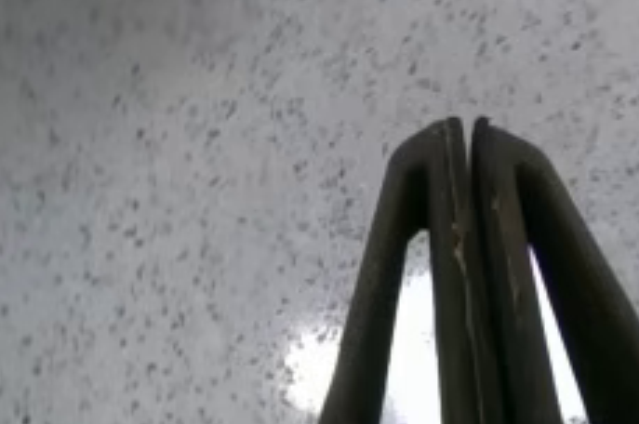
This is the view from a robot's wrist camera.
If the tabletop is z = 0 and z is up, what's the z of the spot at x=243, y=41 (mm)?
~0 millimetres

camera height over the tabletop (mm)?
~335 millimetres

